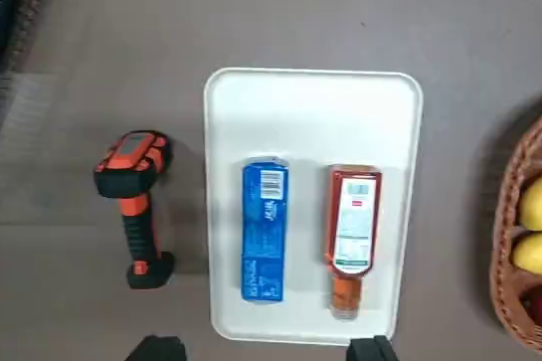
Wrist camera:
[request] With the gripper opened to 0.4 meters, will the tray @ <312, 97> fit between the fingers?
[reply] yes
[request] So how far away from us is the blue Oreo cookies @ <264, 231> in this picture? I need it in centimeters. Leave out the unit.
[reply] 46.9
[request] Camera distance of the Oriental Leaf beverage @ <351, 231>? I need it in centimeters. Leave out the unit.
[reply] 45.9
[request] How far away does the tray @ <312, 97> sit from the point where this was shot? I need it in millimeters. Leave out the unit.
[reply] 474
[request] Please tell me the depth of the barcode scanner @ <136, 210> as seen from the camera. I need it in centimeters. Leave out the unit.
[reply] 45.3
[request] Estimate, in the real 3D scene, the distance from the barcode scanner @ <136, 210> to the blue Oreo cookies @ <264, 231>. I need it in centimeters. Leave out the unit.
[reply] 15.2
